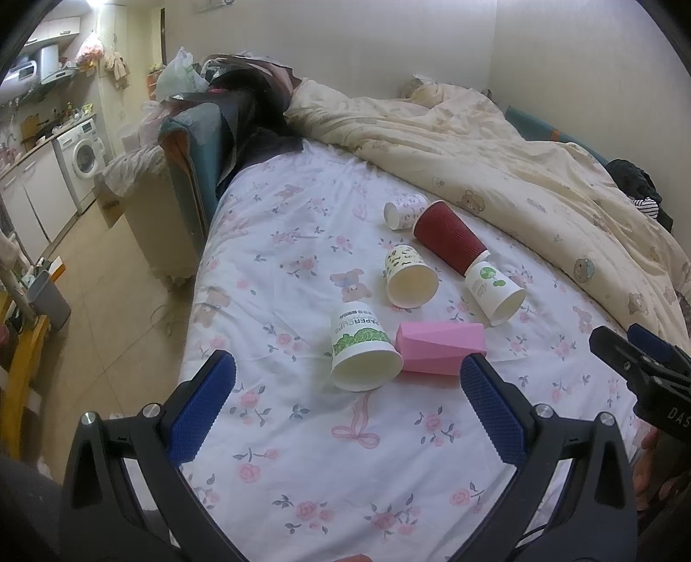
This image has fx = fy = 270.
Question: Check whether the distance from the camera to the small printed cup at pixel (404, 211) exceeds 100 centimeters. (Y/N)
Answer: N

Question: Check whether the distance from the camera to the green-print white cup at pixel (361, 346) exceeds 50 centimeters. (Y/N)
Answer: N

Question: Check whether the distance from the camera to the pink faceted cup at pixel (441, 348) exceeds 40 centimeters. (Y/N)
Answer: N

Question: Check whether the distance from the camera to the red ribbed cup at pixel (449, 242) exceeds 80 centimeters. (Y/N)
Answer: N

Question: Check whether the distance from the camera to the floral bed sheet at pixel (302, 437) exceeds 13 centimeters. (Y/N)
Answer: Y

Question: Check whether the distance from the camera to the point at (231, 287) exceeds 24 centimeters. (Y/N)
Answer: Y

